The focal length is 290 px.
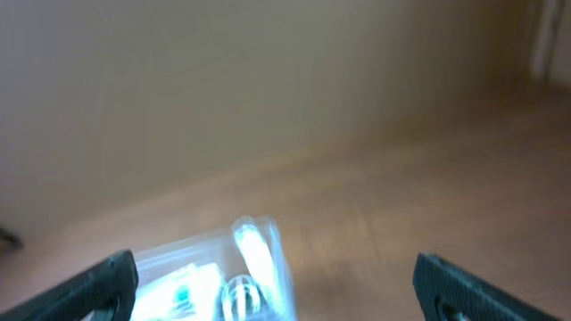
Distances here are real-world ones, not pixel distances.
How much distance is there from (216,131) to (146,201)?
31.0 centimetres

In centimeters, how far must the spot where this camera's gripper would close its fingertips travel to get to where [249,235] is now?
27.5

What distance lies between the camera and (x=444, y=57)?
0.632 metres

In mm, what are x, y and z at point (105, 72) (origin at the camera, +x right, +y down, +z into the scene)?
(-376, -184, 609)

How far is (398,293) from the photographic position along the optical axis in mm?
374

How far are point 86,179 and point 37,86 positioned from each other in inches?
10.04

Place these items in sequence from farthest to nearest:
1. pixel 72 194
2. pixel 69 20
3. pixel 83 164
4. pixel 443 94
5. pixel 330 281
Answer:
1. pixel 72 194
2. pixel 83 164
3. pixel 443 94
4. pixel 69 20
5. pixel 330 281

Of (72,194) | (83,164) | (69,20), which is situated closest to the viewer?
(69,20)

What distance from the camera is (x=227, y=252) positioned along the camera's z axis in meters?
0.544

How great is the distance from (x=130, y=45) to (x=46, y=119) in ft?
0.937

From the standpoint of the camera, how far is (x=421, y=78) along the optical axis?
657mm

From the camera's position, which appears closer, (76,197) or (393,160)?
(393,160)

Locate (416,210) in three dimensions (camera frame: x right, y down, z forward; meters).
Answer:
(0.217, 0.084, 0.469)

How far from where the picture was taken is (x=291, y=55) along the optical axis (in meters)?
0.612

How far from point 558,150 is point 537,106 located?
14.7 centimetres

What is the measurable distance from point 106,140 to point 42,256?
1.295ft

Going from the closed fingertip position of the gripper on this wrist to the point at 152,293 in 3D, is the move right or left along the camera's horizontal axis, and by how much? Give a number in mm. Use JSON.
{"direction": "left", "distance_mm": 199}

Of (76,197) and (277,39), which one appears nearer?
(277,39)

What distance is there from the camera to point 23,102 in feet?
2.082

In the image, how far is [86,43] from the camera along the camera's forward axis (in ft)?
1.885

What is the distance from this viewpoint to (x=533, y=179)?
438 millimetres

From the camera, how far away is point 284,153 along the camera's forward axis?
2.455 feet

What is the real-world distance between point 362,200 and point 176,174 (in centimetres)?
49.1

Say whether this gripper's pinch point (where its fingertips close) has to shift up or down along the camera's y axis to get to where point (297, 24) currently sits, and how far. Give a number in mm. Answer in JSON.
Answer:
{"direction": "up", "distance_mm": 306}

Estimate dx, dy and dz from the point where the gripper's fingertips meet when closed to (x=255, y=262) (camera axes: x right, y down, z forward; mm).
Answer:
(-34, 93, 264)

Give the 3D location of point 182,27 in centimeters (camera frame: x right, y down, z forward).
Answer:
(-19.9, -26.2, 56.9)
